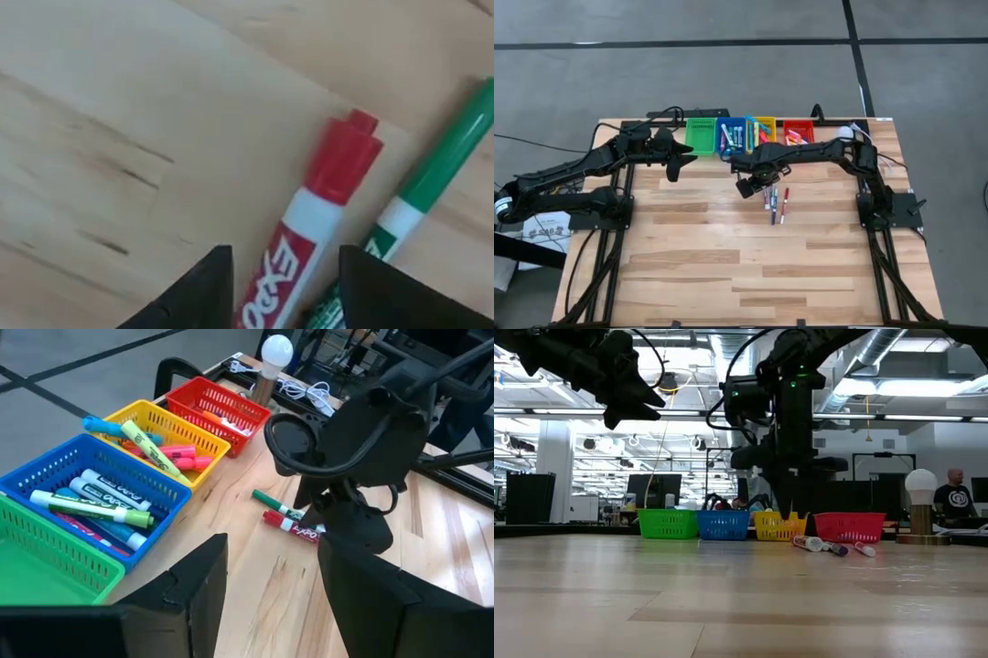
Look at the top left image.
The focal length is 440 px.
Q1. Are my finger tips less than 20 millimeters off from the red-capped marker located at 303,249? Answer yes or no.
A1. No

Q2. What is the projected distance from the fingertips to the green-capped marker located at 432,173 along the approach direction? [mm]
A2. About 39 millimeters along the axis.

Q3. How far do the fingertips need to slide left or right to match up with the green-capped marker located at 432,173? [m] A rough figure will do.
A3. Looks like 0.05 meters to the right.

